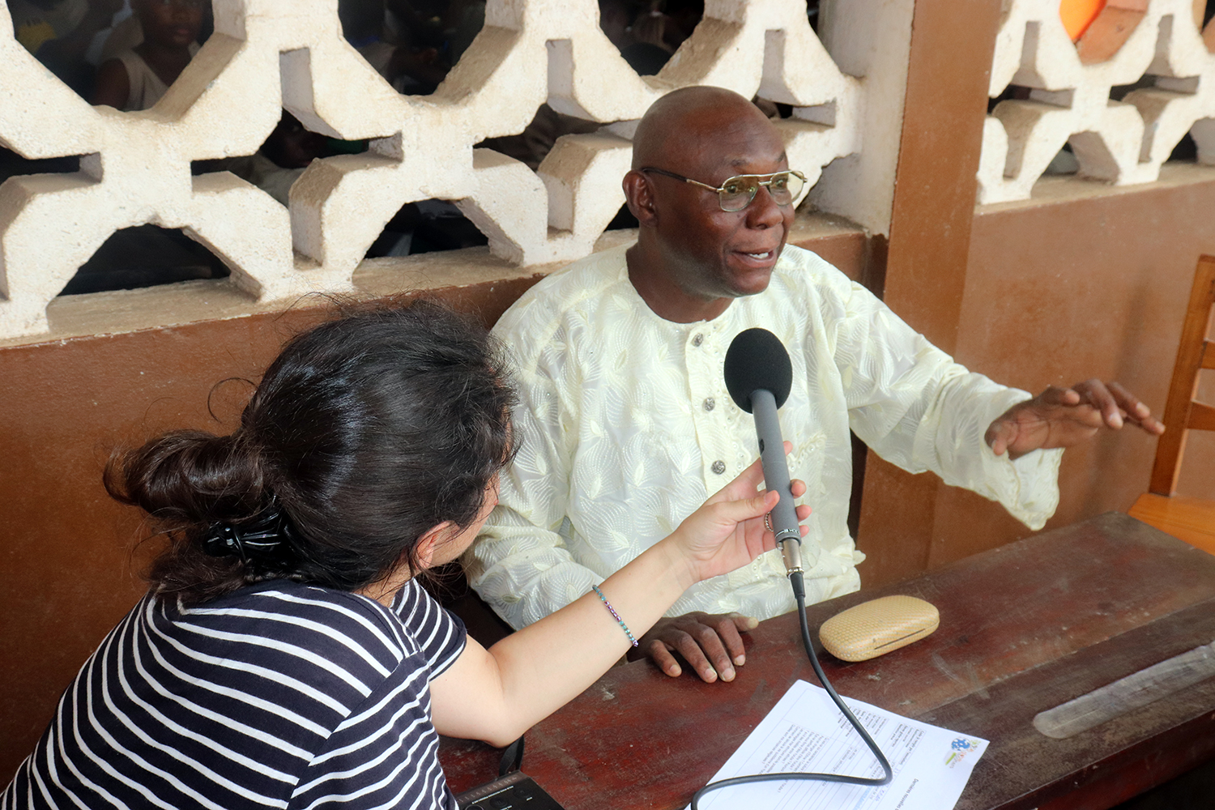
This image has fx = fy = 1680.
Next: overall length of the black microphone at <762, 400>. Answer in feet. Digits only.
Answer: 0.8
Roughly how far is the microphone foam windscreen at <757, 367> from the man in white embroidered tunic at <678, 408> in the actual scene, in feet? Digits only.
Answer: 1.3
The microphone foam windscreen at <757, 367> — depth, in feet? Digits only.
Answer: 5.1
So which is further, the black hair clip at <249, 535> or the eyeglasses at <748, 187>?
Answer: eyeglasses
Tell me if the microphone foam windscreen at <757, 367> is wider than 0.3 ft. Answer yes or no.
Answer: No.
